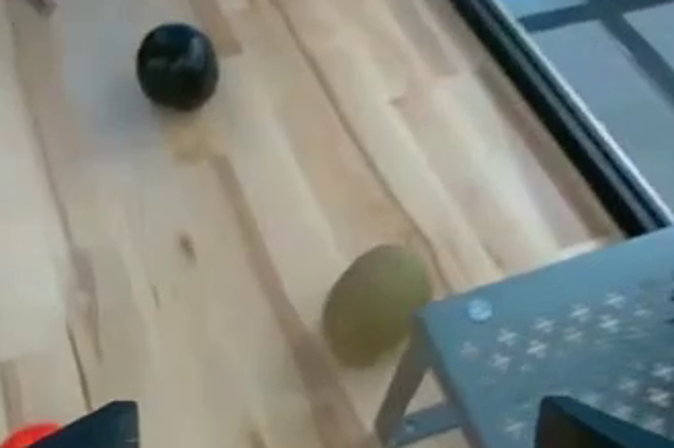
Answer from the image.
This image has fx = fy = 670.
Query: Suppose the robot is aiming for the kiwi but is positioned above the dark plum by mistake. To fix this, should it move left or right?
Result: right
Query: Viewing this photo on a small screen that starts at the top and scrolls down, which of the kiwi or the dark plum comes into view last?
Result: the kiwi
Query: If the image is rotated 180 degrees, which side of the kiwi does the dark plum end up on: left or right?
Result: right
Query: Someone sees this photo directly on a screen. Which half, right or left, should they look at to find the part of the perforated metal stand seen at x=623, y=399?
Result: right
